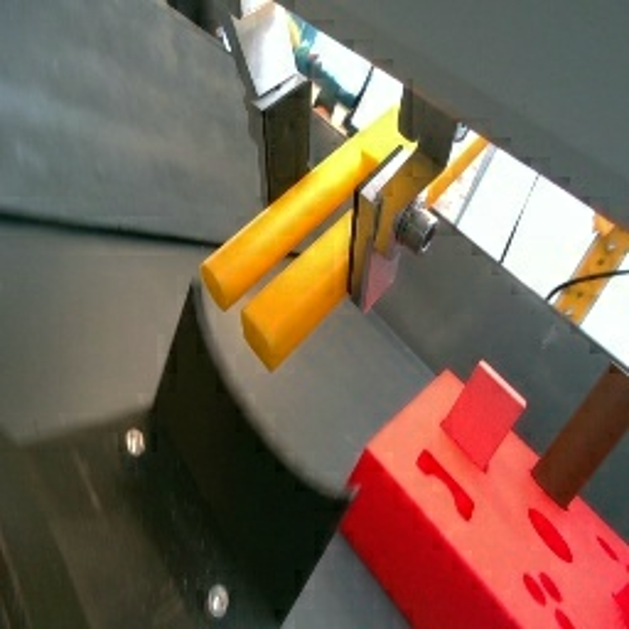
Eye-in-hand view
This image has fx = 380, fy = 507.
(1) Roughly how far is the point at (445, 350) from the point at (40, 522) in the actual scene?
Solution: Approximately 498 millimeters
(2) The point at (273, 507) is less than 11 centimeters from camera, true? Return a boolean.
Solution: False
